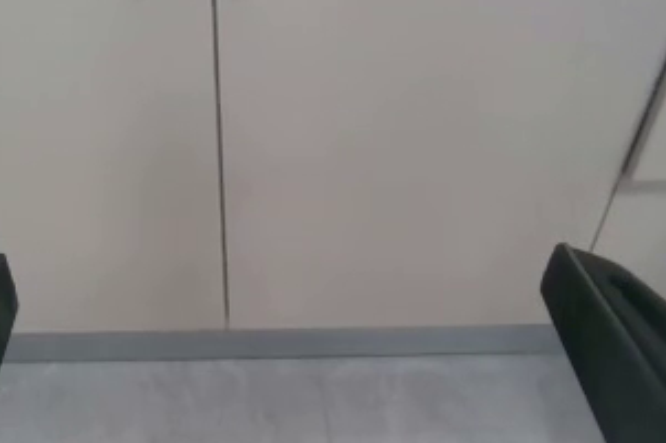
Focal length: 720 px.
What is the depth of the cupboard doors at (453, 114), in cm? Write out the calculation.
Actual size: about 40.8 cm
Endpoints: (221, 114), (638, 114)
Apparent size = 638 - 221 = 417 px
Depth = focal length * actual size / apparent size = 720 * 40.8 / 417 = 70.4 cm
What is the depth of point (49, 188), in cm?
75.5
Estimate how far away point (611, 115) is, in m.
0.69
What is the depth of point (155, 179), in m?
0.75
